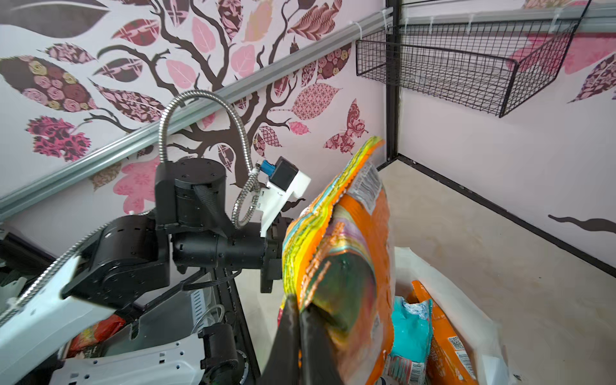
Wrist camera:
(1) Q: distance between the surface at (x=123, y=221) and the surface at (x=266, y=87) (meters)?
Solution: 0.420 metres
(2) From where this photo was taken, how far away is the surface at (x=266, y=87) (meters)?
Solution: 0.549 metres
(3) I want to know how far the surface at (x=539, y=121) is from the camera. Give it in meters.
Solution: 0.464 metres
